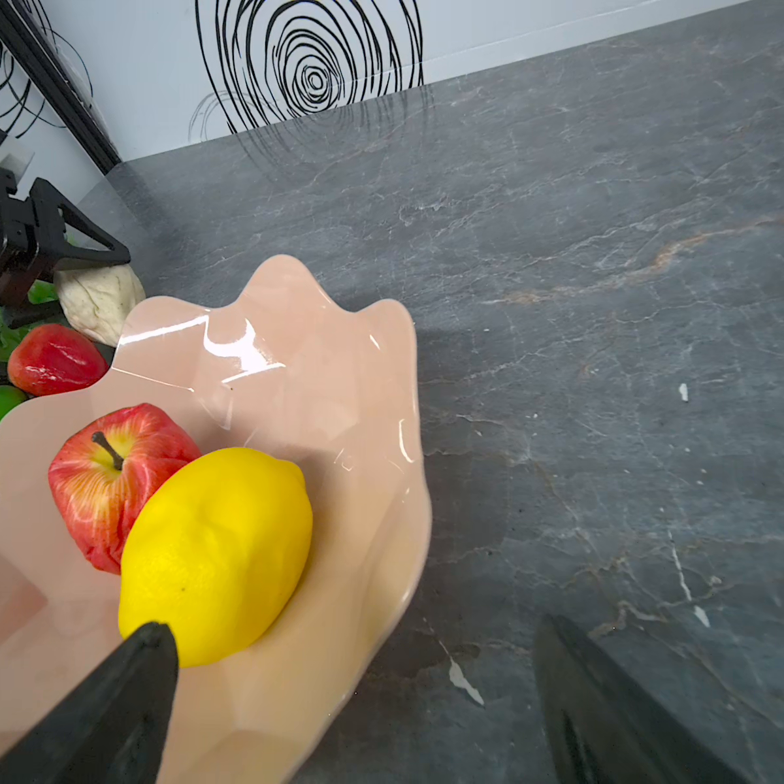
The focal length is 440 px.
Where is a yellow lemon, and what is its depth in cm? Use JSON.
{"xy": [217, 548], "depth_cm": 16.5}
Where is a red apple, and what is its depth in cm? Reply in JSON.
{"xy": [116, 461], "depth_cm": 19.5}
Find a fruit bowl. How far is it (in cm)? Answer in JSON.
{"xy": [277, 374], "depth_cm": 26.1}
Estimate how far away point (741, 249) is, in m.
0.229
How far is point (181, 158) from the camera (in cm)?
64.4
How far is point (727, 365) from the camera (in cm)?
19.7
